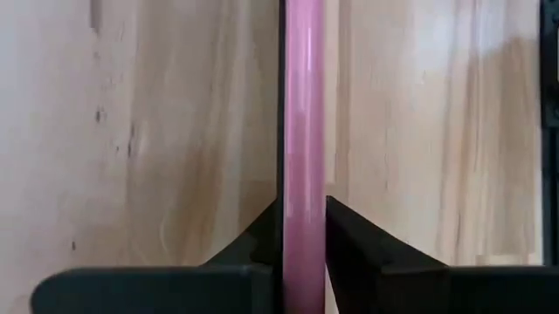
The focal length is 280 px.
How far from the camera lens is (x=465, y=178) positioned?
15.6 cm

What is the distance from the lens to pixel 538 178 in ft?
0.557

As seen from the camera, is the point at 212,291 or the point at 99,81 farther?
the point at 99,81

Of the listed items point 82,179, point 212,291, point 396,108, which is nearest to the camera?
point 212,291

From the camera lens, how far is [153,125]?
111mm

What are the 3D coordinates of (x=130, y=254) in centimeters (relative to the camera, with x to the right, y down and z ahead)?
(-5.7, 3.6, 10.6)

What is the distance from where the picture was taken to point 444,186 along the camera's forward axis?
151 millimetres

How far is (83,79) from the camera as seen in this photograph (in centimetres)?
10.4

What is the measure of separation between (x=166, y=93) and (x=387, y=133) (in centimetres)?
10.4

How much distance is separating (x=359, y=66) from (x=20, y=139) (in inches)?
5.58

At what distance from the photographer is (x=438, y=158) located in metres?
0.151

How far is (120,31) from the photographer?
0.109m

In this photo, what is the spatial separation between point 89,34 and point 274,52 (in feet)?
0.237

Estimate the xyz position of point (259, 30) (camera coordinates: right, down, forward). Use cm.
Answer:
(-1.0, -5.7, 12.4)

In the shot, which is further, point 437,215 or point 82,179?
point 437,215

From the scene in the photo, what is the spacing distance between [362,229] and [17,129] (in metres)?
0.120

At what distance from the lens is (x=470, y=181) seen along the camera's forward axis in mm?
156

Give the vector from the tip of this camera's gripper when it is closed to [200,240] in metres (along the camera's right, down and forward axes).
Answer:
(-0.043, 0.013, 0.004)

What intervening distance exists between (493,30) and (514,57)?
0.021 metres

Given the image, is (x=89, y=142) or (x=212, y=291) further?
(x=89, y=142)

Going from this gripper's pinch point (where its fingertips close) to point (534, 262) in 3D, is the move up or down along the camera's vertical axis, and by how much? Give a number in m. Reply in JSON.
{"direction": "down", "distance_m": 0.041}

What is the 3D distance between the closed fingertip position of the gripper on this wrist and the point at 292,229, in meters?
0.043

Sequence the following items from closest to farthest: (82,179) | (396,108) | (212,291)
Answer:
(212,291) < (82,179) < (396,108)

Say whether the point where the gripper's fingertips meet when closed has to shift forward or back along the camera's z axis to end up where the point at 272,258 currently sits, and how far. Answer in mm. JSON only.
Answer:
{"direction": "back", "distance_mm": 48}

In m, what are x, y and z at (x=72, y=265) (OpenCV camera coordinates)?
(-0.075, 0.038, 0.101)

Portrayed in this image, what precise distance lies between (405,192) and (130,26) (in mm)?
145

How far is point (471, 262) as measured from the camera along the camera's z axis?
0.504 ft
